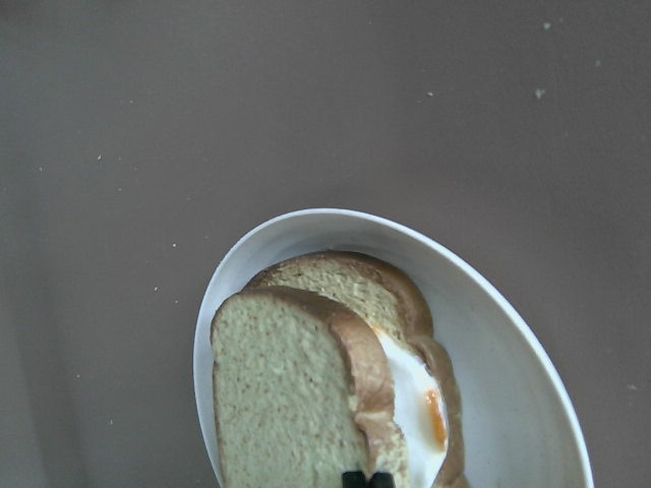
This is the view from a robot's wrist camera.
**distance from camera to the white-and-orange egg at (415, 385) (inches)? If something is missing from the image, reply "None".**
6.9 inches or so.

**Estimate how far from the lens the spot at pixel (59, 128) is. I need it in inches.**
I'd estimate 15.5 inches.

**How long would a straight line from the spot at pixel (210, 127) to the spot at pixel (312, 84) be (inches)?**
Looks like 3.1 inches.

